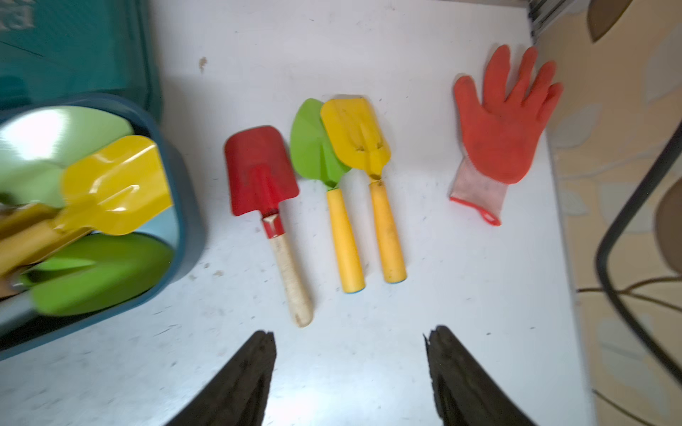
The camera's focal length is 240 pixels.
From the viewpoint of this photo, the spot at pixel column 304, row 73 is 297 millimetres away.
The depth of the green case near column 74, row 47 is 206 millimetres.
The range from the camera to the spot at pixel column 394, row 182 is 292 millimetres.
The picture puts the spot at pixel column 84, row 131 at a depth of 200 millimetres.
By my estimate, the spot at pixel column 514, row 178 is 300 millimetres from the camera.
